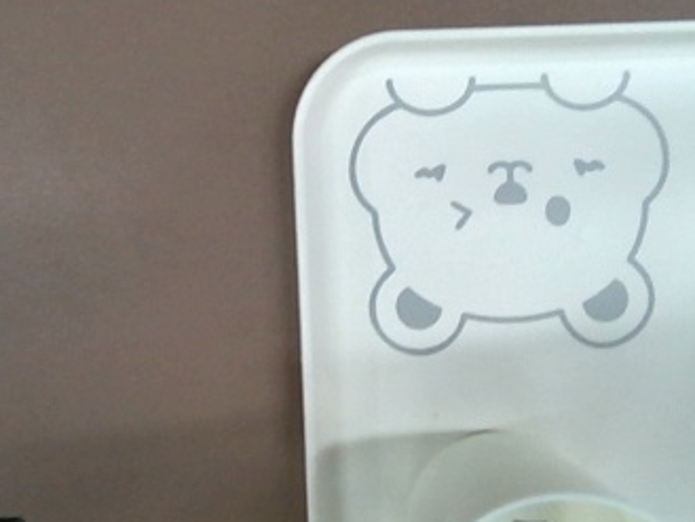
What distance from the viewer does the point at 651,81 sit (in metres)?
0.267

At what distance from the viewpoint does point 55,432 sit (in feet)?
0.906

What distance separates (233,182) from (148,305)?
0.164ft

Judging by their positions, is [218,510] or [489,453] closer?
[489,453]

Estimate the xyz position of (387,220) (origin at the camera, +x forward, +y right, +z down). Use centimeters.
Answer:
(26.9, 1.3, -1.3)

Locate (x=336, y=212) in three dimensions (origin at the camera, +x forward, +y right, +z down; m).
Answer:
(0.268, -0.004, -0.016)

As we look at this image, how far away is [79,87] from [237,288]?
0.084m

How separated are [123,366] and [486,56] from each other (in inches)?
6.21

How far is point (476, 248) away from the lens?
27.1cm

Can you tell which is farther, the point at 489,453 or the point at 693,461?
the point at 693,461

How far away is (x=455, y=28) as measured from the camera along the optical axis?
25.2 cm

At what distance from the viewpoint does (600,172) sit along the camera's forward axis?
269 mm

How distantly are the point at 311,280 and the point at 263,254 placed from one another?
0.061ft

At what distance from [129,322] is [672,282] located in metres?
0.181

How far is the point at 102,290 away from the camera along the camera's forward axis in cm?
27.2

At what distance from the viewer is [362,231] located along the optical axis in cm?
26.9

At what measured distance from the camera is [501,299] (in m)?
0.273

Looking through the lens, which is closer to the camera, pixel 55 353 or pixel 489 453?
pixel 489 453

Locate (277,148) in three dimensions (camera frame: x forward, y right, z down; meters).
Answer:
(0.269, -0.023, -0.037)

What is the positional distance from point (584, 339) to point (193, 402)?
13.3 centimetres

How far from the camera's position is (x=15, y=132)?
26.7cm
